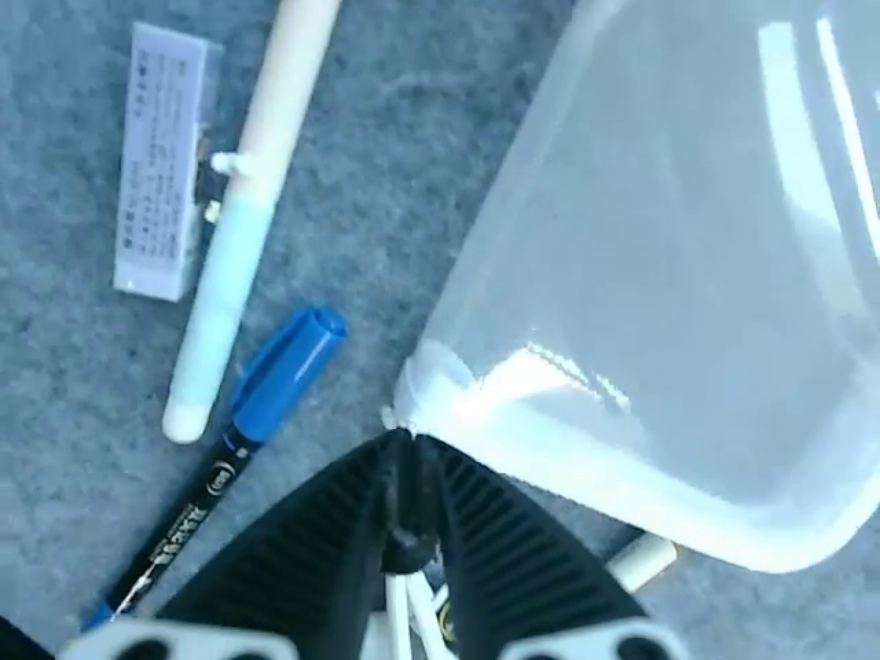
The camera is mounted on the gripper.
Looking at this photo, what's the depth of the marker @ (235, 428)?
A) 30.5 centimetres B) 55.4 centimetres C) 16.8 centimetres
C) 16.8 centimetres
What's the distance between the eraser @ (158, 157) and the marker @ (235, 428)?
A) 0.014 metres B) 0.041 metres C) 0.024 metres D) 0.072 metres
D) 0.072 metres
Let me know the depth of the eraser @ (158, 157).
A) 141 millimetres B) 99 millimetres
A) 141 millimetres
